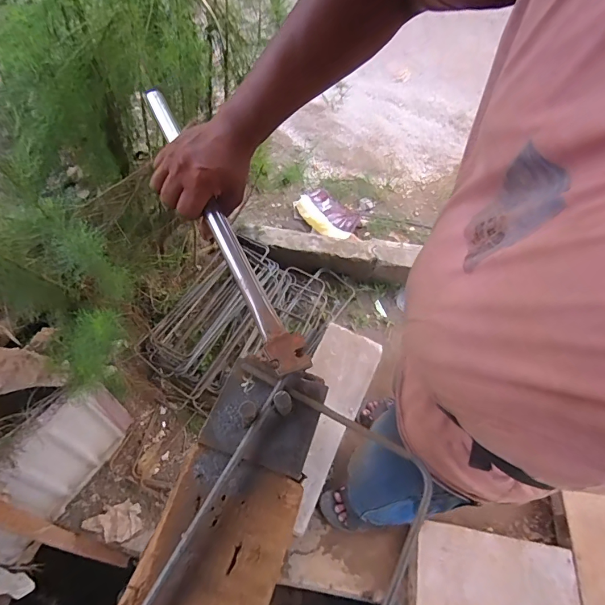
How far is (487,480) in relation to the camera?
18.81 inches

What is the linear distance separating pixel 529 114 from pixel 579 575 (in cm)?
125.6

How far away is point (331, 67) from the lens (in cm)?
42.7

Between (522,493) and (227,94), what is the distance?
0.94m

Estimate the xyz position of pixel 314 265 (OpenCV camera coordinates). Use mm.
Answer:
(43, -136, 1480)

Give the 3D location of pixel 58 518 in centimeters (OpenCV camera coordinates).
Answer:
(-62.1, 54.9, 101.4)

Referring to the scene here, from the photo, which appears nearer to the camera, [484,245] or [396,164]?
[484,245]

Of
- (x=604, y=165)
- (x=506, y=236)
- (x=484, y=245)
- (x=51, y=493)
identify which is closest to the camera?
(x=604, y=165)

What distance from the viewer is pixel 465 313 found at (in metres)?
0.30

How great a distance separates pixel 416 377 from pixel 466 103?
191.7 centimetres

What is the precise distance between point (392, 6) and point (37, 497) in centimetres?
119.9

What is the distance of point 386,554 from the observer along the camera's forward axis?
1.11m

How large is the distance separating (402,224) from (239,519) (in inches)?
57.23

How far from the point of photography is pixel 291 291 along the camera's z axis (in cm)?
142.4

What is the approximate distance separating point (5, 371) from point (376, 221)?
133.0 centimetres

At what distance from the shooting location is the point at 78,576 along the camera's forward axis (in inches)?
56.77

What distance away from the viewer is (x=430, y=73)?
204.5 cm

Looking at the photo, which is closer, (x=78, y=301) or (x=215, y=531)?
(x=215, y=531)

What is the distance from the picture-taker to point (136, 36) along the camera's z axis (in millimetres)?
677

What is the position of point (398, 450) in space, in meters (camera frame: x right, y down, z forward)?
(0.088, 0.135, 0.365)

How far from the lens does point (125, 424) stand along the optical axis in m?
1.14

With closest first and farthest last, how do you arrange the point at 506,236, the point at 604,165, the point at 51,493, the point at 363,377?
the point at 604,165
the point at 506,236
the point at 51,493
the point at 363,377

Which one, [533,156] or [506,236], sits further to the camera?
[506,236]
